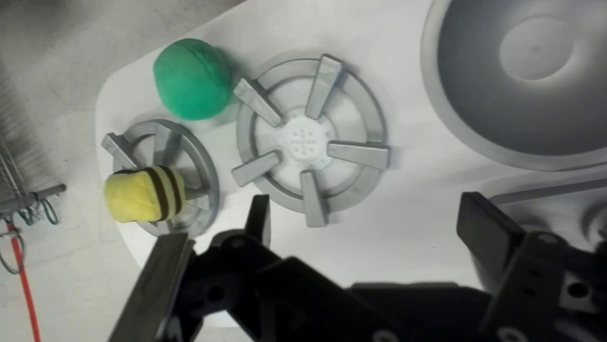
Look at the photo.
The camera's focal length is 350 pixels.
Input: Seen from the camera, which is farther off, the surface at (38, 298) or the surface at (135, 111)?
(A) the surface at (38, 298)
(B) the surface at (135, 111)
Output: (A)
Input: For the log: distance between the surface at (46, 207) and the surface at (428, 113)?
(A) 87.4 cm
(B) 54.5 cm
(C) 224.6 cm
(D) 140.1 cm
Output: (D)
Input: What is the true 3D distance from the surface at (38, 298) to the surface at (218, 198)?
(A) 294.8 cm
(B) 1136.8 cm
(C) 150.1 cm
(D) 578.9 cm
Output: (C)
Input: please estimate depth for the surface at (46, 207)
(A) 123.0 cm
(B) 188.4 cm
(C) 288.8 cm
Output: (A)
